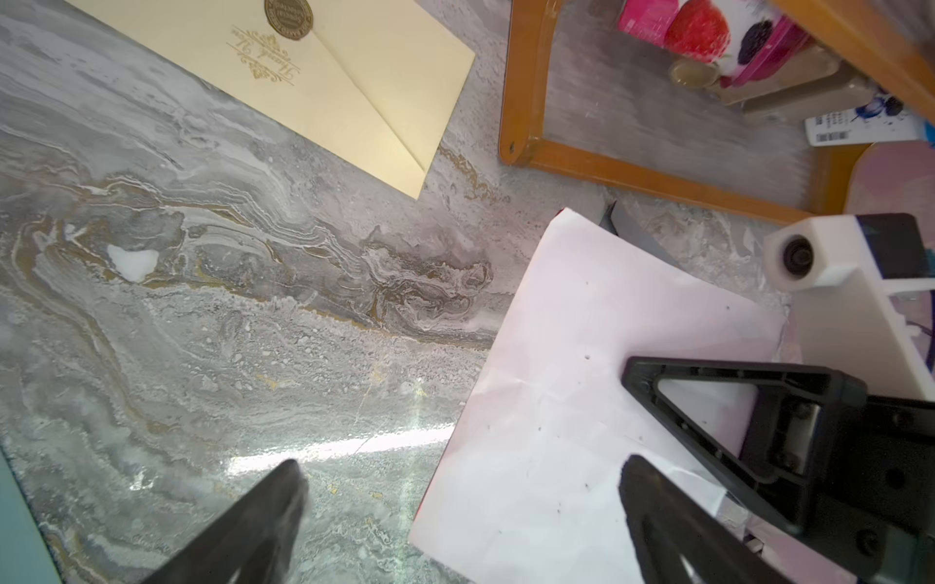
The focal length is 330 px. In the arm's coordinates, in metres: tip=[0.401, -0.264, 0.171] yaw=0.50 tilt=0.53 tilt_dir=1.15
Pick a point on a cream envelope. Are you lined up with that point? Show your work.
Cream envelope: at (362, 86)
Spot straight below the gripper: (372, 329)
Offset right in the image ≈ 0.001 m
Offset up in the image ≈ 0.150 m
Image right, in the arm's axes = (cos(yaw), sin(yaw)) = (cos(0.50), sin(0.50)) = (0.878, 0.479)
Image up, in the arm's axes = (-sin(yaw), cos(yaw)) = (-0.479, 0.878)
Move = offset right × image right + offset up × image up = 0.001 × (0.878, 0.479) + 0.150 × (-0.479, 0.878) = (-0.071, 0.132) m
Goal = tip + move = (0.401, -0.264) + (-0.071, 0.132) = (0.330, -0.132) m
Distance to move = √((-0.071)² + 0.132²) = 0.150 m
Lined up (within 0.02 m)? 0.150 ≥ 0.02, so no
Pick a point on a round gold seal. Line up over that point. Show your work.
Round gold seal: at (293, 21)
Spot straight below the gripper: (372, 329)
Offset right in the image ≈ -0.036 m
Offset up in the image ≈ 0.178 m
Image right, in the arm's axes = (cos(yaw), sin(yaw)) = (cos(0.50), sin(0.50)) = (0.878, 0.479)
Image up, in the arm's axes = (-sin(yaw), cos(yaw)) = (-0.479, 0.878)
Move = offset right × image right + offset up × image up = -0.036 × (0.878, 0.479) + 0.178 × (-0.479, 0.878) = (-0.117, 0.139) m
Goal = tip + move = (0.401, -0.264) + (-0.117, 0.139) = (0.284, -0.125) m
Distance to move = √((-0.117)² + 0.139²) = 0.182 m
Lined up before moving (within 0.02 m)? 0.182 ≥ 0.02, so no
